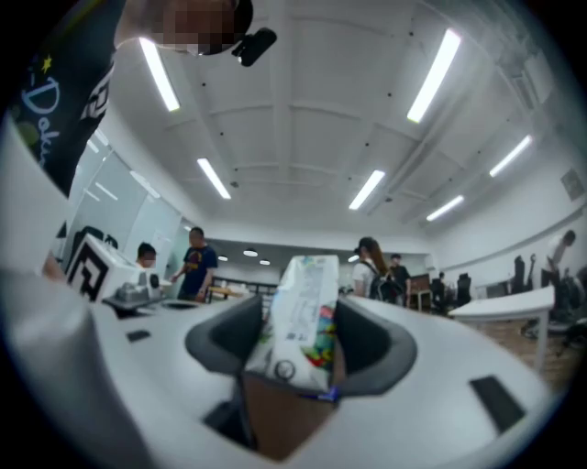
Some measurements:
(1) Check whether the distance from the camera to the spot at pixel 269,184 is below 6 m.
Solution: yes
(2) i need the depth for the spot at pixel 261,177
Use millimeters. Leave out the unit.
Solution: 3538
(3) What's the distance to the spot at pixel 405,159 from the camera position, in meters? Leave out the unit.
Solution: 2.38
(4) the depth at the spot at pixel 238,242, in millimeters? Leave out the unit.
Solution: 3785
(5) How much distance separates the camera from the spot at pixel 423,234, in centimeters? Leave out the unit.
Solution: 413
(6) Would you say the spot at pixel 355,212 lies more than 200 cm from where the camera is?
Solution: yes
